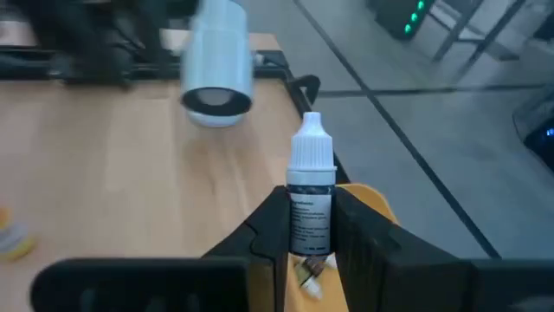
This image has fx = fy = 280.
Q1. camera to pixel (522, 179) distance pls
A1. 1970 mm

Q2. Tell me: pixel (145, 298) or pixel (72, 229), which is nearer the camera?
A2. Pixel (145, 298)

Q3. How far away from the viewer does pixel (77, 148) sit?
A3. 405 mm

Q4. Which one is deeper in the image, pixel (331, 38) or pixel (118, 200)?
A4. Pixel (331, 38)

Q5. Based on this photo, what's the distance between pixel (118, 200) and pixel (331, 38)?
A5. 2728 mm

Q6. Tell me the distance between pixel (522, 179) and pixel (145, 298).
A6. 2611 mm

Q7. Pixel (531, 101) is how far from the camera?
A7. 2541 mm

